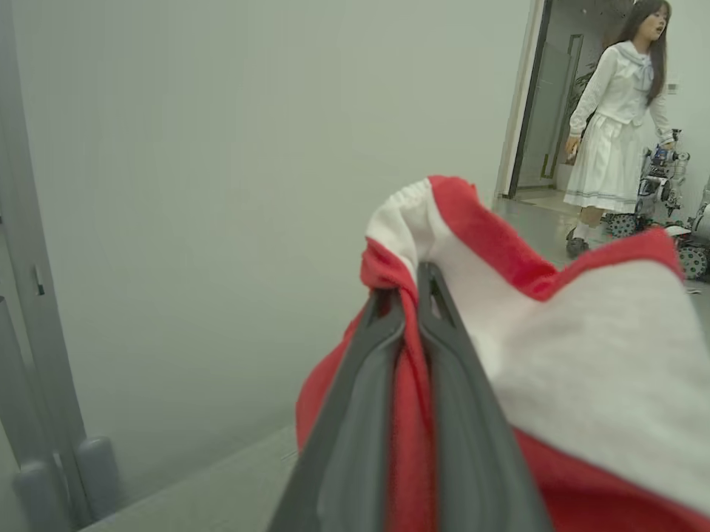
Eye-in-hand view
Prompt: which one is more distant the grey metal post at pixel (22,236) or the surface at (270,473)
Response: the grey metal post at pixel (22,236)

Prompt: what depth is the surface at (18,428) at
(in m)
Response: 0.489 m

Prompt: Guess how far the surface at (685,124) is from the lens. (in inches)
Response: 105.5 in

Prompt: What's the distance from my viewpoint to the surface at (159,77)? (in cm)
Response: 45.4 cm

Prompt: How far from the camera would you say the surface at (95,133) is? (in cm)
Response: 43.8 cm

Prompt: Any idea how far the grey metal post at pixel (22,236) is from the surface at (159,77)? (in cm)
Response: 23.9 cm

